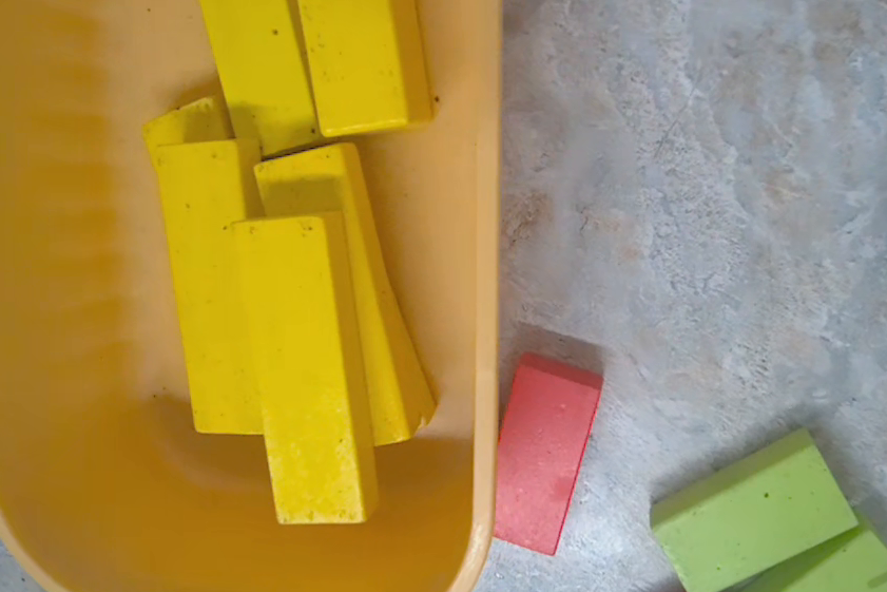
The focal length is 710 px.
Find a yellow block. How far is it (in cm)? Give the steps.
Position in the image: (291, 249)
Opposite edges: (286, 218), (334, 521)
Size in pixels = sqrt((334 - 286)^2 + (521 - 218)^2) = 307 px
Real size: about 8.8 cm
Distance from the camera = focal length * real size / size in pixels = 710 * 8.8 / 307 = 20.4 cm
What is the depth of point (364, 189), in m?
0.227
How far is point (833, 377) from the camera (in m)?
0.236
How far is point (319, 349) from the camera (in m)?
0.211
